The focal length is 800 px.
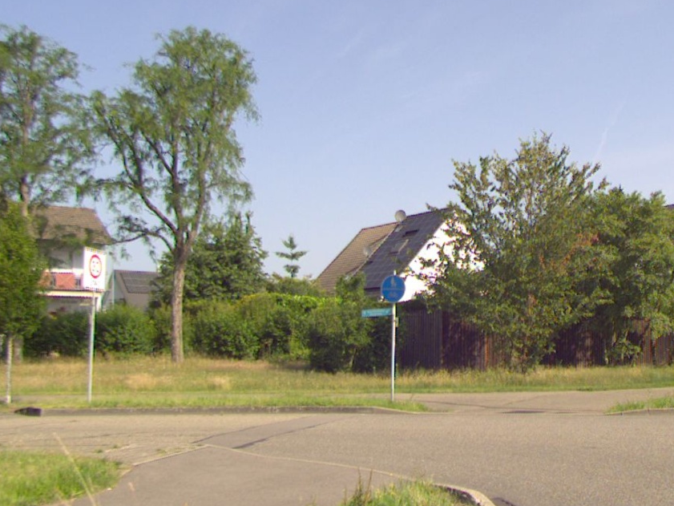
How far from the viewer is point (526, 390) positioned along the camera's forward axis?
22.1 m

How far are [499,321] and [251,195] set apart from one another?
1379 cm

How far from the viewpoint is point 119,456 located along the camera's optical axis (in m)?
9.55

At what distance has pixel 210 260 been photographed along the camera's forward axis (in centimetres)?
5483

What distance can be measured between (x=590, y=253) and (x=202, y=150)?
593 inches

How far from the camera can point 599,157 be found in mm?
24244

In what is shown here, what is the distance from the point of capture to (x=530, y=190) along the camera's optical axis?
24968mm

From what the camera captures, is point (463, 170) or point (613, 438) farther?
point (463, 170)

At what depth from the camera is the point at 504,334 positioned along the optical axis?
2618cm

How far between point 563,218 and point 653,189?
7.22 meters

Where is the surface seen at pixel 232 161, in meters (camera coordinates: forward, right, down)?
(34.90, -4.33, -3.69)

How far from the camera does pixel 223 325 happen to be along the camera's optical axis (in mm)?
35402

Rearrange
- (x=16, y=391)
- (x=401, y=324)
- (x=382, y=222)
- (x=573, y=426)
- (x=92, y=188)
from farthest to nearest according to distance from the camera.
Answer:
(x=382, y=222)
(x=92, y=188)
(x=401, y=324)
(x=16, y=391)
(x=573, y=426)

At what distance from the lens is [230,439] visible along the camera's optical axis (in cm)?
1208

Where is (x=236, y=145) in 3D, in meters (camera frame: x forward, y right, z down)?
(36.17, -4.31, -4.47)

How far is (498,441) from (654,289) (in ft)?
66.4

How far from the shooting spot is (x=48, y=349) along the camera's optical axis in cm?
3988

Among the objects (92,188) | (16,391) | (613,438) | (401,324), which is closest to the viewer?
(613,438)

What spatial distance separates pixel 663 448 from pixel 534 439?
2025 mm

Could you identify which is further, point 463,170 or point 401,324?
point 401,324

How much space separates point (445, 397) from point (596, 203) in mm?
10515

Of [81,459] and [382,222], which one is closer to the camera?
[81,459]

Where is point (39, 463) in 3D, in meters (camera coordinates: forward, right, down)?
(8.81, -3.14, 2.18)
